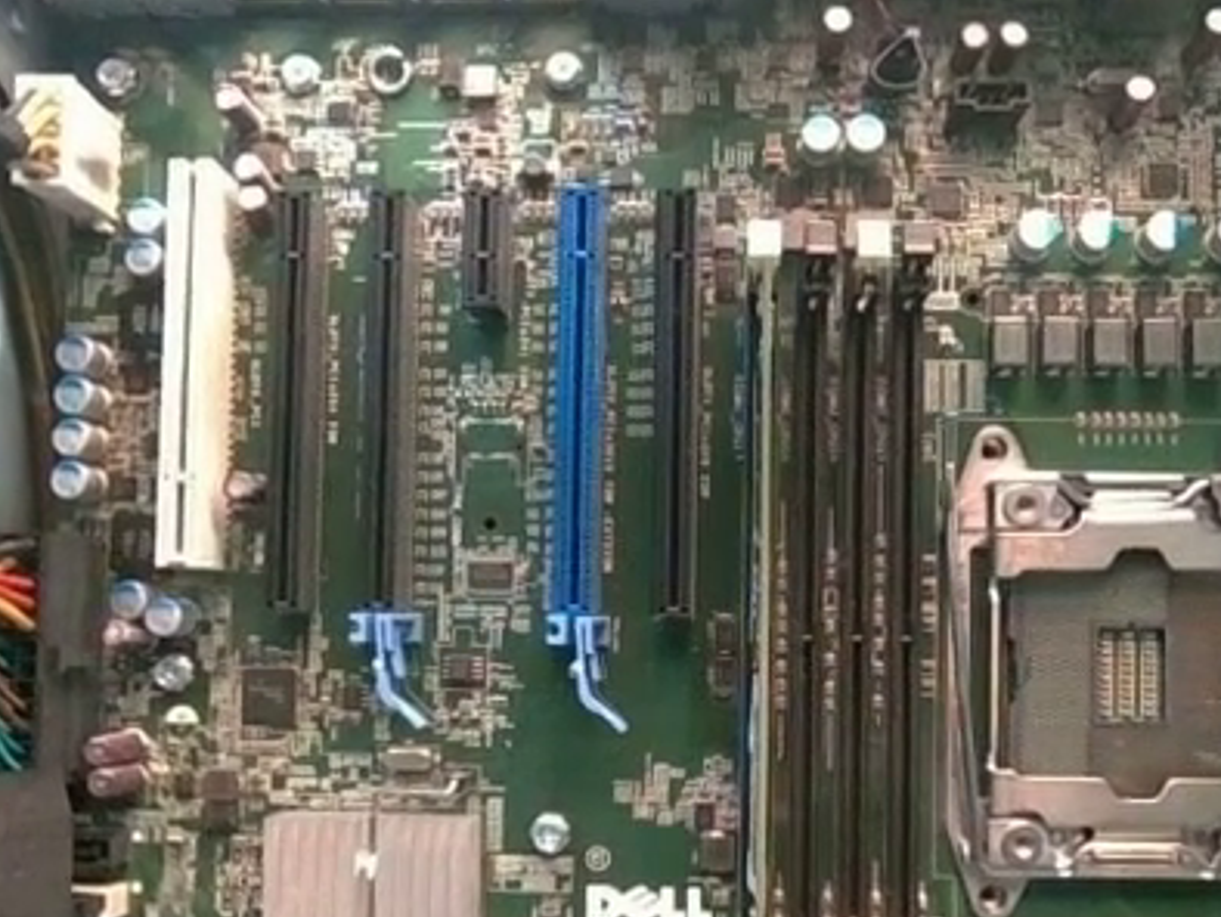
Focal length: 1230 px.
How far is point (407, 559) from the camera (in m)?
0.259
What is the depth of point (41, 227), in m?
0.257
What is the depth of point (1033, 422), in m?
0.258
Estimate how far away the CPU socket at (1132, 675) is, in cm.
25.4
